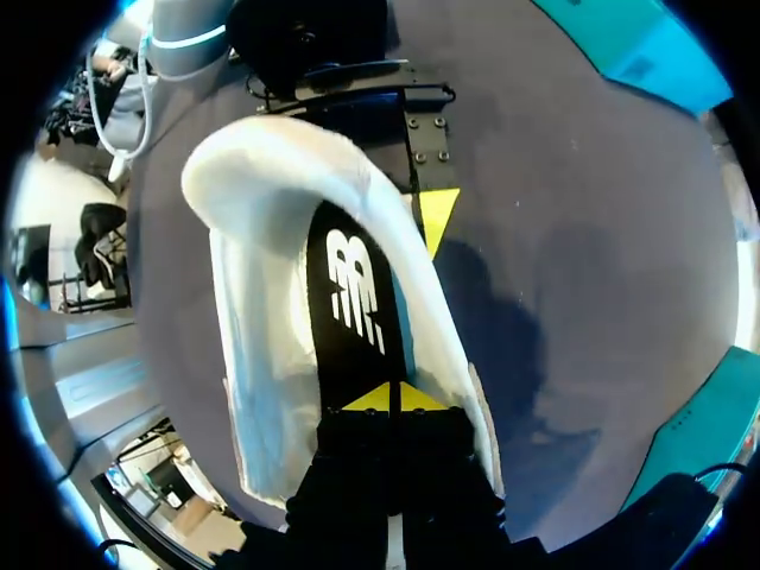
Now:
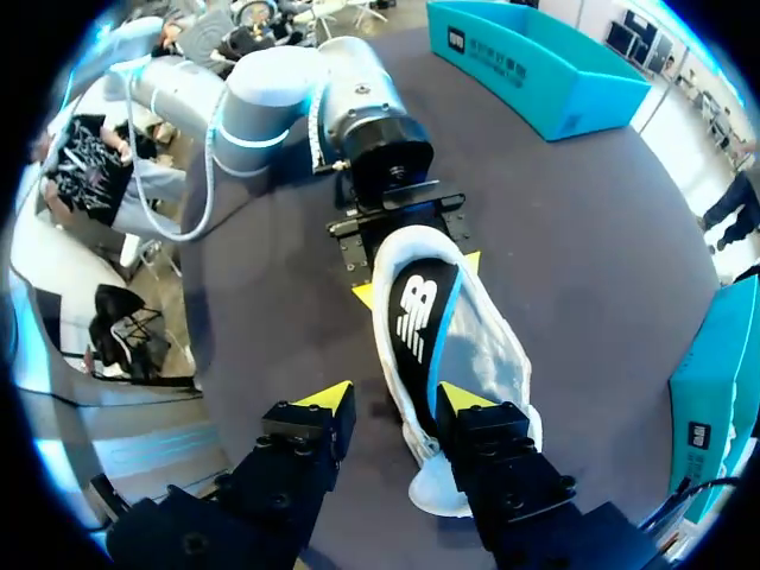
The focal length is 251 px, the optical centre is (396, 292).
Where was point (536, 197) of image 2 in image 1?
[573, 135]
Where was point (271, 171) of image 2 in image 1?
[217, 71]
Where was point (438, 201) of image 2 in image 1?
[400, 92]
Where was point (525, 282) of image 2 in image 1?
[527, 257]
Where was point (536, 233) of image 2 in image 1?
[563, 186]
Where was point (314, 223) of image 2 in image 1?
hidden
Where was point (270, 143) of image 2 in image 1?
[200, 39]
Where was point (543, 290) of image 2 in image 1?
[551, 278]
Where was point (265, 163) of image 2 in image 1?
[205, 62]
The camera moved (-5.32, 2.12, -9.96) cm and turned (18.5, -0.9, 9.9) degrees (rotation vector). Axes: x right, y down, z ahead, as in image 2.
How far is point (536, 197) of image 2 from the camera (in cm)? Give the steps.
Same point in image 1: (573, 135)
Lens distortion: too large to triangulate
Depth ≈ 26.3 cm
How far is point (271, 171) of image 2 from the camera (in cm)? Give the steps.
Same point in image 1: (217, 71)
Lens distortion: too large to triangulate
Depth ≈ 33.4 cm
